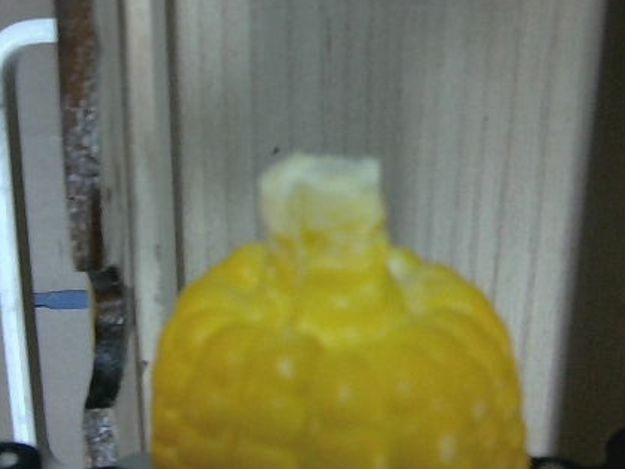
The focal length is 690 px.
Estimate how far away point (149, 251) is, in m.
0.203
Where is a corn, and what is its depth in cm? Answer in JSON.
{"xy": [336, 377], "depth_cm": 10.2}
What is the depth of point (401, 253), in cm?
12.3
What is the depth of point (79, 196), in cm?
18.0
